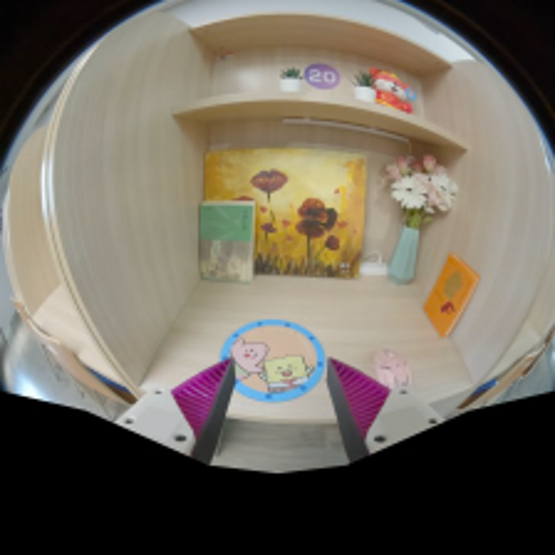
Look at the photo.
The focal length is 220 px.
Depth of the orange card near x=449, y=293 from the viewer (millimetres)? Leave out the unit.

425

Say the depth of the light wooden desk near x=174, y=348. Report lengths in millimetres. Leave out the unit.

430

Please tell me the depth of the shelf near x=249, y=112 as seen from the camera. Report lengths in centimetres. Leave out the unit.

44.6

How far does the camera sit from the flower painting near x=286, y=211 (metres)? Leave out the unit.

0.621

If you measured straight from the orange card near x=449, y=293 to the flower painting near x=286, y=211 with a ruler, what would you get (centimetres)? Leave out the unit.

51.9

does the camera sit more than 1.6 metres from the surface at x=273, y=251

no

